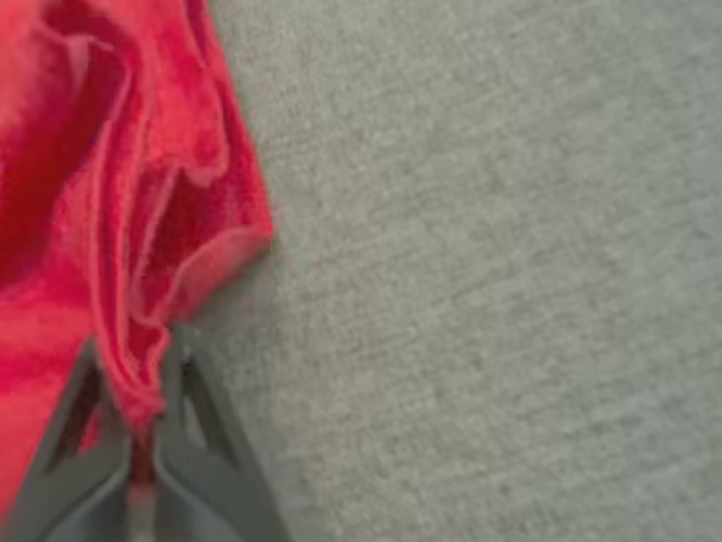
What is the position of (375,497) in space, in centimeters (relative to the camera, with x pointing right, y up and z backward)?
(0.2, -3.0, -11.0)

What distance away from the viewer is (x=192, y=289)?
0.12m

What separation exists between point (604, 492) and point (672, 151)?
2.10 inches

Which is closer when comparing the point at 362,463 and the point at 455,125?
the point at 362,463

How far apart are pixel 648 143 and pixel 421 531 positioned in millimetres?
68

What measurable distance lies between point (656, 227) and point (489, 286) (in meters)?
0.02

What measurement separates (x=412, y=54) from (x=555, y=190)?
40mm

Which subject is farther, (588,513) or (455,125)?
(455,125)

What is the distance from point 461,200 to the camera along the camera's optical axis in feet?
0.44

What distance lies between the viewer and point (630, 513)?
0.350 ft

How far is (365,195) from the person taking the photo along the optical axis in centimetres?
13.8

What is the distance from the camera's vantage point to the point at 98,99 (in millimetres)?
132

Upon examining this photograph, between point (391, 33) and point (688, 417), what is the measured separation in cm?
8.5

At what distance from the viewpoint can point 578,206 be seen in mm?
131

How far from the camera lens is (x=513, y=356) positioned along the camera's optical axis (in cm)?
11.9

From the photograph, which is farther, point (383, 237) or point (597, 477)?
point (383, 237)

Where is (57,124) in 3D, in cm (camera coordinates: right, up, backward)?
(-4.9, 2.5, -12.6)

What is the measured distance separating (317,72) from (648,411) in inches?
3.21

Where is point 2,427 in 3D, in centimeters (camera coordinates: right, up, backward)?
(-5.2, -2.3, -11.0)

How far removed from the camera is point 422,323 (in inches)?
4.85

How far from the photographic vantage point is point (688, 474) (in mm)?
108
